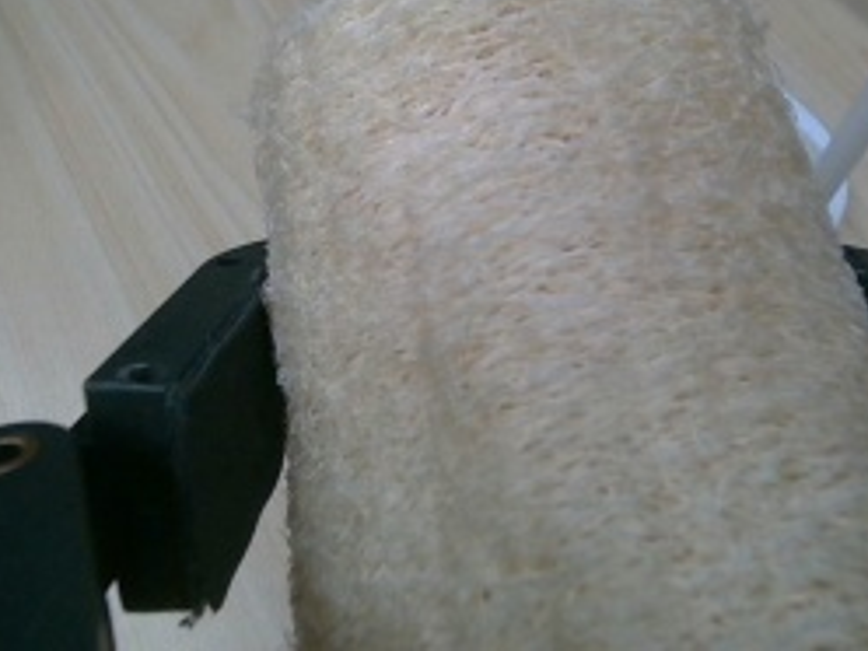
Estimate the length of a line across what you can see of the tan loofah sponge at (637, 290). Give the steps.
Real size ≈ 5.7 cm
Edges: (271, 313), (851, 277)
Apparent size = sqrt((851 - 271)^2 + (313 - 277)^2) = 581 px
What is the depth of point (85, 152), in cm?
23.1
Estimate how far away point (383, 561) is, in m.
0.062
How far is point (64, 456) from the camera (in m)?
0.062
